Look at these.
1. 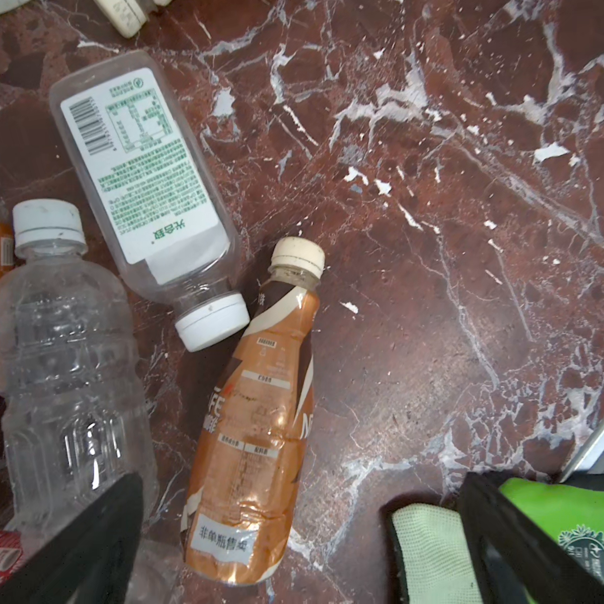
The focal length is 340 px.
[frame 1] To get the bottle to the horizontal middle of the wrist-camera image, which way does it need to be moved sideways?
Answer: Right
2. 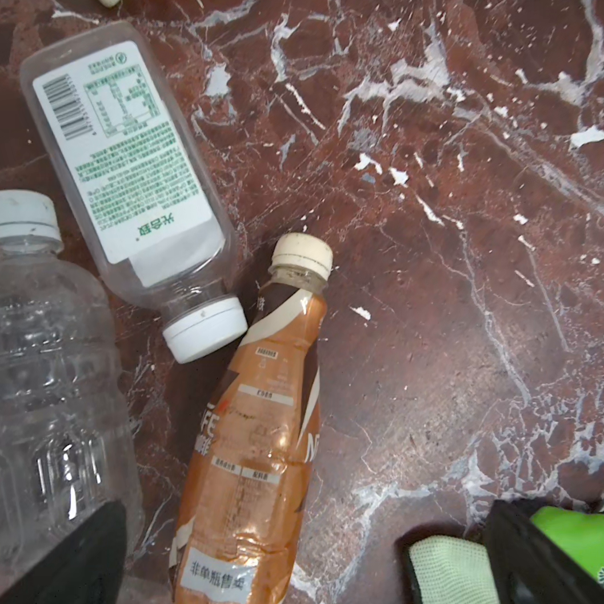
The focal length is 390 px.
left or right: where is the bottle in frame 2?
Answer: Left
